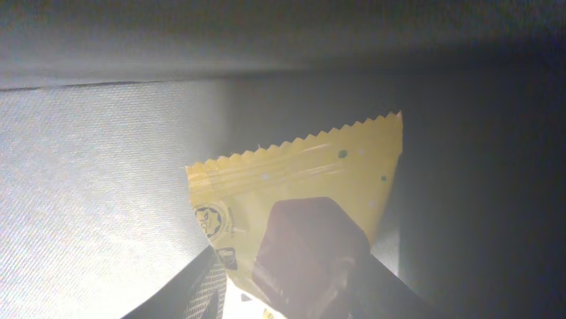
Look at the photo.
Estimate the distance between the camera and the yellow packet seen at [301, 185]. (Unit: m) 0.075 metres.
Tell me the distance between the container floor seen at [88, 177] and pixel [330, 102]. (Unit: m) 0.083 metres.
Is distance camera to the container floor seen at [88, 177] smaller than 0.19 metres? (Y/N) Y.
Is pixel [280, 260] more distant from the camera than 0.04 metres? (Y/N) Y.
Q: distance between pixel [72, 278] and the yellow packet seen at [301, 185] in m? 0.091 metres.
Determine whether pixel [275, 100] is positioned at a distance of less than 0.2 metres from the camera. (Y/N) Y.
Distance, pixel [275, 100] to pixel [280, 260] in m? 0.049 metres.
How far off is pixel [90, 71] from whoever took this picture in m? 0.082 metres.
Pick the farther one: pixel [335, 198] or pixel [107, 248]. Pixel [107, 248].
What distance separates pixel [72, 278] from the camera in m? 0.101 metres.
